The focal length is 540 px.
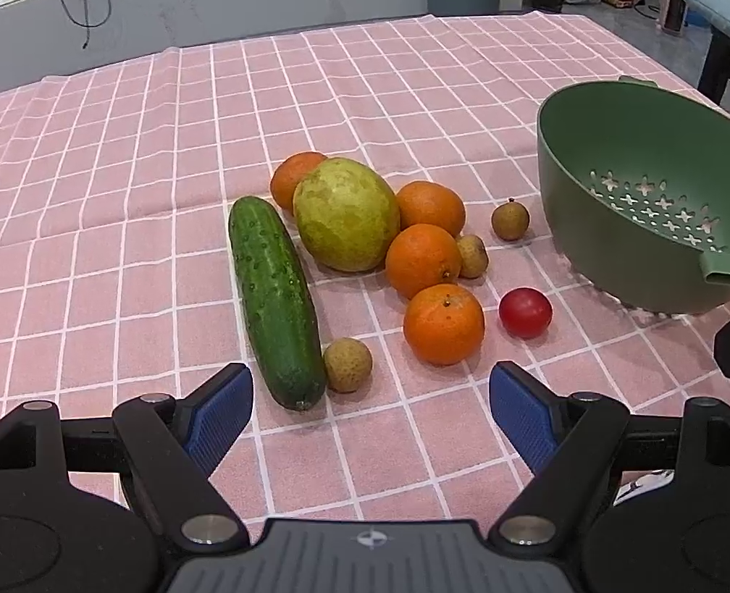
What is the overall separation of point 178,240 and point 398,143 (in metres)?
0.203

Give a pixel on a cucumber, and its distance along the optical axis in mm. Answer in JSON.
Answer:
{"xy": [276, 297], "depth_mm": 284}

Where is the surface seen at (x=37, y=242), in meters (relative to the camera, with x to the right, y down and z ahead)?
(-0.260, -0.037, 0.373)

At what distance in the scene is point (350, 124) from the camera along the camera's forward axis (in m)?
0.476

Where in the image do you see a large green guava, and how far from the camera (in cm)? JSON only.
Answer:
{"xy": [345, 216], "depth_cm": 30.4}

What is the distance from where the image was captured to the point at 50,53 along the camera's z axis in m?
1.416

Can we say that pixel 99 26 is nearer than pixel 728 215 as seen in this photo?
No

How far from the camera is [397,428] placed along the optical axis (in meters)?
0.268

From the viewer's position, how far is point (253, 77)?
1.797 feet

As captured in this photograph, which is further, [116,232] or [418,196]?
[116,232]

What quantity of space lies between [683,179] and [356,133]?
28.1 centimetres

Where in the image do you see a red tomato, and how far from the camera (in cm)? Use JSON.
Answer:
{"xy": [526, 311], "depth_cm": 28.8}

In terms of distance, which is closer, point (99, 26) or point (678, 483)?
point (678, 483)

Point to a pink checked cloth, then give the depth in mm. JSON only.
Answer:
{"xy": [79, 210], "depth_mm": 399}

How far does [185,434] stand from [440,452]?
179mm

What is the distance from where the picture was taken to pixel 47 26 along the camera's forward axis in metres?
1.351

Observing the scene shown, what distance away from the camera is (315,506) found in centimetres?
24.2

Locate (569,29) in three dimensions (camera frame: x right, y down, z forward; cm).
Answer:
(29.2, -37.4, 66.4)

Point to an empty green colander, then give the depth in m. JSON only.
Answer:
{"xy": [669, 203], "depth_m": 0.361}

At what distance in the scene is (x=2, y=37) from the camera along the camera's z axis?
4.305 ft

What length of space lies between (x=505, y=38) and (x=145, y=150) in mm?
466

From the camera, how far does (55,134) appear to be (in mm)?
484
